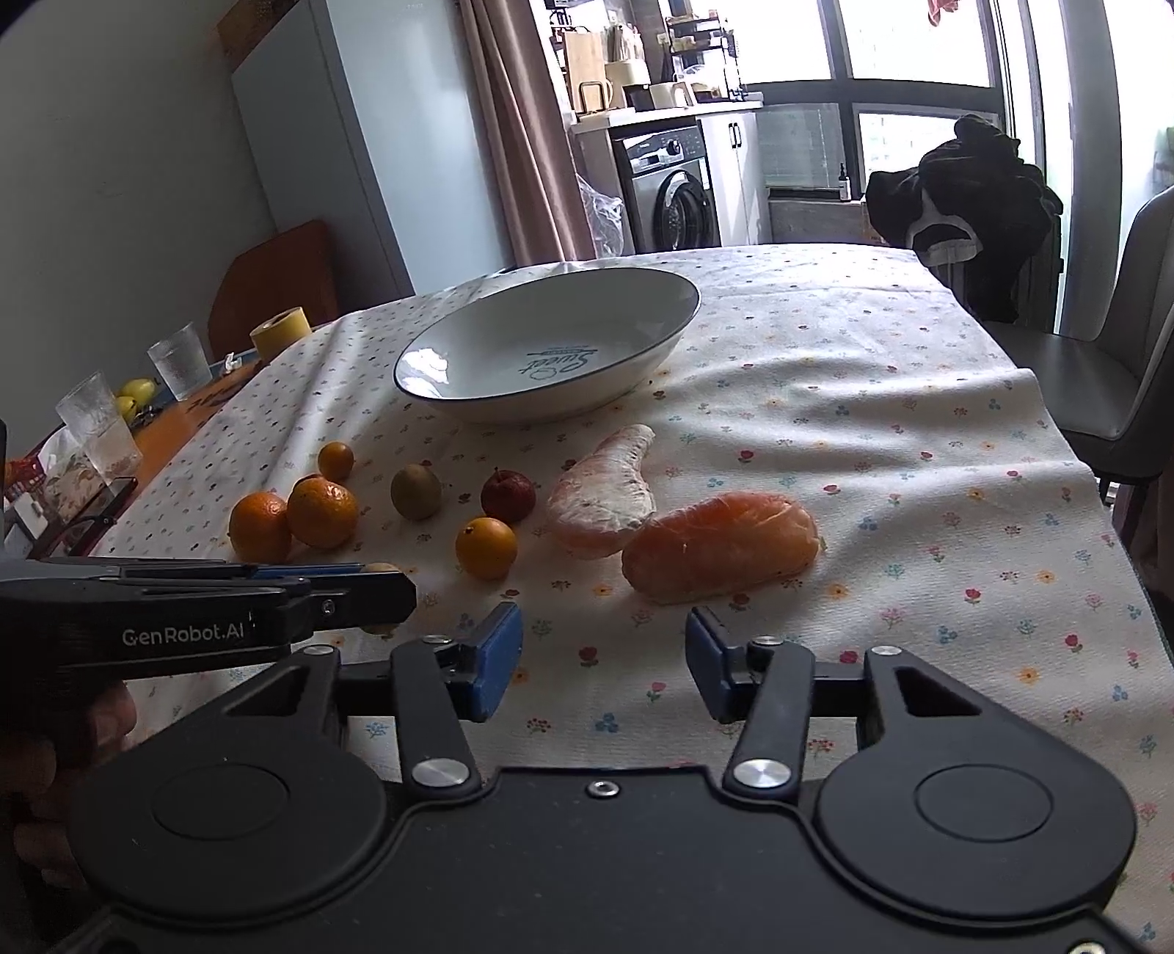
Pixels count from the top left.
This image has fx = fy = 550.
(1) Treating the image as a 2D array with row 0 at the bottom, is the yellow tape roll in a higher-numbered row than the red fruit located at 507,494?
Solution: yes
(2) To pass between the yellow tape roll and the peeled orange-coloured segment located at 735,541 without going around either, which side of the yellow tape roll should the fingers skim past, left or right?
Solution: right
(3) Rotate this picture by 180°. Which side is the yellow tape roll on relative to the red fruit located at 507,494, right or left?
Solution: right
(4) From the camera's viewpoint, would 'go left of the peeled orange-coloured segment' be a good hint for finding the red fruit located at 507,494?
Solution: yes
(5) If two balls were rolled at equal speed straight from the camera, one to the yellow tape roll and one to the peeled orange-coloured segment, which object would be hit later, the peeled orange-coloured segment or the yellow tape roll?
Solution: the yellow tape roll
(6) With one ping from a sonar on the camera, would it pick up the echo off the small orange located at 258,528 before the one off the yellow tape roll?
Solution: yes
